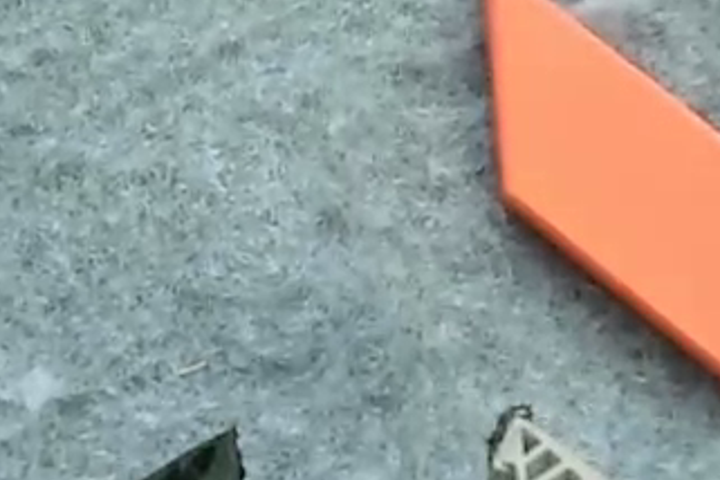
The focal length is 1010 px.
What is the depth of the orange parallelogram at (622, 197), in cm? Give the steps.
Real size: about 2.5 cm
Endpoints: (574, 257), (692, 110)
Size in pixels = sqrt((692 - 574)^2 + (257 - 110)^2) = 189 px
Distance from the camera = focal length * real size / size in pixels = 1010 * 2.5 / 189 = 13.4 cm
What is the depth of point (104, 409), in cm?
15.6
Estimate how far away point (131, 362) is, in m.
0.156
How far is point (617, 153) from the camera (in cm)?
14.1
